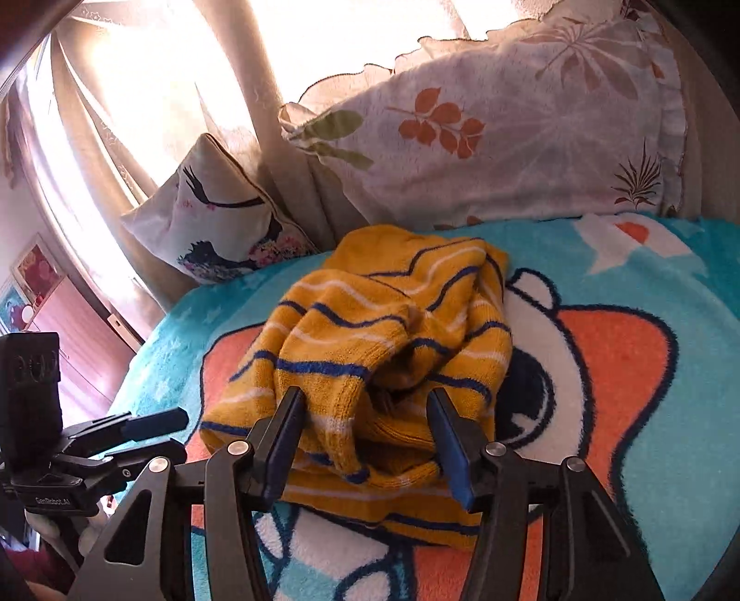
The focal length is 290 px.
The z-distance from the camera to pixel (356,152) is 27.2 cm.
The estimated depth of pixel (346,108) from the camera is 23.2 cm.
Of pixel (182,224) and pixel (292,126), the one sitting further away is pixel (182,224).
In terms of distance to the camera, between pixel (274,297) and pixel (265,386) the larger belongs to pixel (274,297).
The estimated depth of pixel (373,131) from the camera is 24.4 cm.
